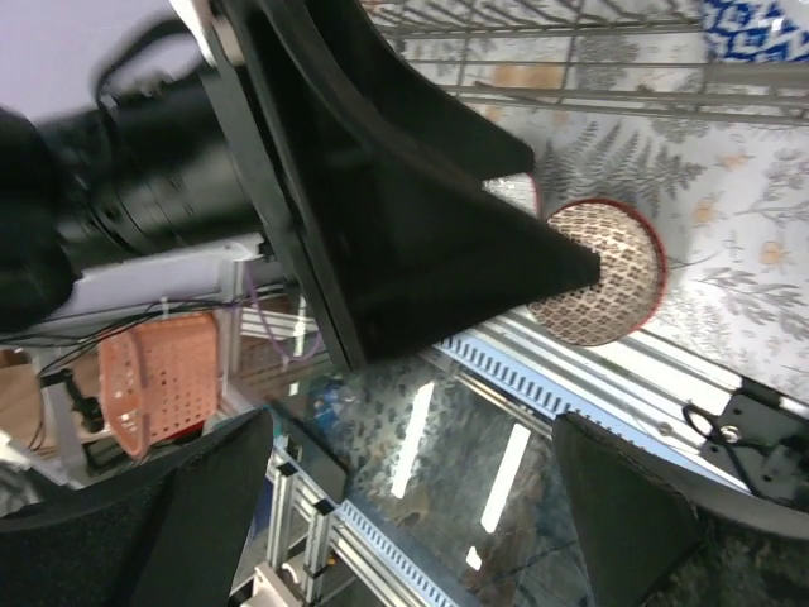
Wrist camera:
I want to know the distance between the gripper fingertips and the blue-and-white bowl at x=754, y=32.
28.8 centimeters
